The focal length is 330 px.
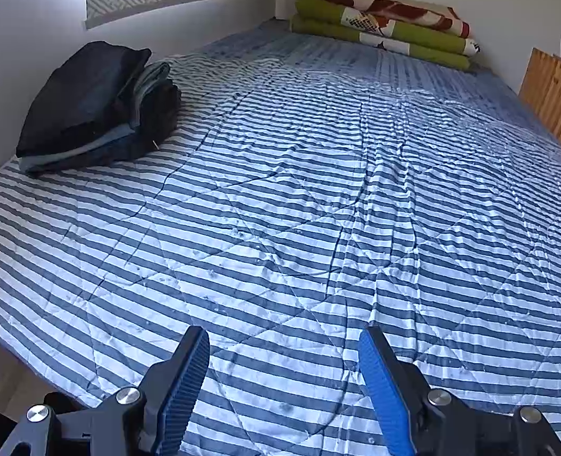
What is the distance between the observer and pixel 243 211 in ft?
1.31

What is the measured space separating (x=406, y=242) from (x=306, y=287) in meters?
0.14

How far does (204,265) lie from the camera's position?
336 millimetres

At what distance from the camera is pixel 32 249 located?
1.109 ft

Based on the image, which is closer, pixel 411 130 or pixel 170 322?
pixel 170 322

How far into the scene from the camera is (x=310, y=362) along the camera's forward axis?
0.27m

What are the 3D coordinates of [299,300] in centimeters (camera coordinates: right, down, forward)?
(1.8, 7.1, 31.2)

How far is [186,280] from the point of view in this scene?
32.2 cm

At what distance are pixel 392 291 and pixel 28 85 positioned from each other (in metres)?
0.77

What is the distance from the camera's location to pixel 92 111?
41.7cm

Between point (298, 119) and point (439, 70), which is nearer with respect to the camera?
point (298, 119)

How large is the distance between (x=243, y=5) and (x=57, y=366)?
148.6 centimetres

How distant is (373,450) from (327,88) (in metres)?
0.73

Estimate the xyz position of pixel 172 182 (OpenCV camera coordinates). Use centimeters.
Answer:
(-14.9, -6.3, 43.0)

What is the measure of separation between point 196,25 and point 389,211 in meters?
1.01

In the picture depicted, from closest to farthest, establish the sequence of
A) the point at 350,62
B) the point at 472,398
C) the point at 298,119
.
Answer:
the point at 472,398
the point at 298,119
the point at 350,62

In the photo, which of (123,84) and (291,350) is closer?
(291,350)

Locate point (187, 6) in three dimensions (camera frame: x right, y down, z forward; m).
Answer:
(-0.312, -0.761, 0.886)

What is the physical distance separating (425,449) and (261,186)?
395 mm

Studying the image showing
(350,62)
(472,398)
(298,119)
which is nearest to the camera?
(472,398)

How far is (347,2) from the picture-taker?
1.15m

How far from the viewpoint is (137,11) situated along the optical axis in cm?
65.1

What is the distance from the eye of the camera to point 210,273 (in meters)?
0.33
